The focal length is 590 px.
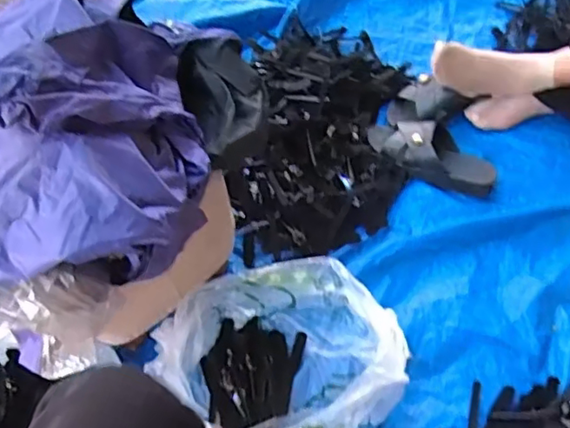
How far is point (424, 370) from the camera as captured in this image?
835mm

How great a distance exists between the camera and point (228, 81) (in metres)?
0.757

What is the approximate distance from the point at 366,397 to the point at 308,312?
0.193 m

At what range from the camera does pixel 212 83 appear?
75.5 cm

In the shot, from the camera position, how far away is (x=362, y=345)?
0.810 meters

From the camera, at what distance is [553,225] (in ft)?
3.173

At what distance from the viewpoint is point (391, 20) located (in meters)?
1.296

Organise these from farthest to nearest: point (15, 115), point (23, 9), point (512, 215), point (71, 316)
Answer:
1. point (512, 215)
2. point (23, 9)
3. point (71, 316)
4. point (15, 115)

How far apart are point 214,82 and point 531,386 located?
58.3cm

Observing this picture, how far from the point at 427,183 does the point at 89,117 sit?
609 mm

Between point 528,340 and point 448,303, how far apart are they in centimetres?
11.9

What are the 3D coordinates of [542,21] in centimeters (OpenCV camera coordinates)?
(52.5, -39.2, 120.6)

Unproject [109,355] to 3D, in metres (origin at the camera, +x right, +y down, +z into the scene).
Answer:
(-0.239, 0.192, 0.805)

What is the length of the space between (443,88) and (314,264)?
0.448m

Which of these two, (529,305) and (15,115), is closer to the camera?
(15,115)

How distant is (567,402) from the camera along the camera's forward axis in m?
0.754

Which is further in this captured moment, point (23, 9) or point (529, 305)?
point (529, 305)

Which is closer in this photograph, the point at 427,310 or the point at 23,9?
the point at 23,9

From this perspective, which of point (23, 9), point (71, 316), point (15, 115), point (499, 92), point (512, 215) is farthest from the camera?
point (499, 92)

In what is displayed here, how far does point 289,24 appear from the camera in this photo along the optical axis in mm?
1233

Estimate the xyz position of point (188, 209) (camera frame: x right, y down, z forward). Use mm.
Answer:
(-106, -5, 648)

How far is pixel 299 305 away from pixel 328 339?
0.074 meters

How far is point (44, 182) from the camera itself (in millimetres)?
565
